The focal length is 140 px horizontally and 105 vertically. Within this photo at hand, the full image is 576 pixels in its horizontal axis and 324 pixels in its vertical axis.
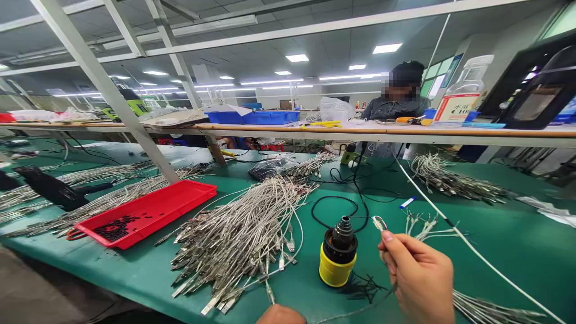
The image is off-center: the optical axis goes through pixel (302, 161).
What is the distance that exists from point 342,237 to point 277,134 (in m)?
0.410

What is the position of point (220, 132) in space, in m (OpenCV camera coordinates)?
(-0.307, -0.147, 0.531)

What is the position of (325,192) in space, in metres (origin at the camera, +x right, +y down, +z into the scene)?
(0.121, 0.209, 0.736)

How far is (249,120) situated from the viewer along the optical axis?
0.575 meters

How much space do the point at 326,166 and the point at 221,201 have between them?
698mm

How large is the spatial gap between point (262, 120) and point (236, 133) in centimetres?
12.2

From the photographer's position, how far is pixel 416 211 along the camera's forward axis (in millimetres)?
605

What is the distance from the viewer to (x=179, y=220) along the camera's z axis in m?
0.568

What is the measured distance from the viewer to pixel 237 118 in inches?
22.97

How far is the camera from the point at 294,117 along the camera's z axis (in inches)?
26.59

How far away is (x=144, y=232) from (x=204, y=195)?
0.225 metres

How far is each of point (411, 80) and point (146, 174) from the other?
1.920 metres

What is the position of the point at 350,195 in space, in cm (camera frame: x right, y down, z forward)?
(23.7, 22.2, 70.0)

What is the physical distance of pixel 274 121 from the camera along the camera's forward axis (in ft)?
1.819

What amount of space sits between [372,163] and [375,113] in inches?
20.22

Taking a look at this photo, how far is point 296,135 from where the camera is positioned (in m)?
0.458

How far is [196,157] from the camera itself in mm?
1242

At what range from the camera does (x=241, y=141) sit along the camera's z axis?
2373 millimetres
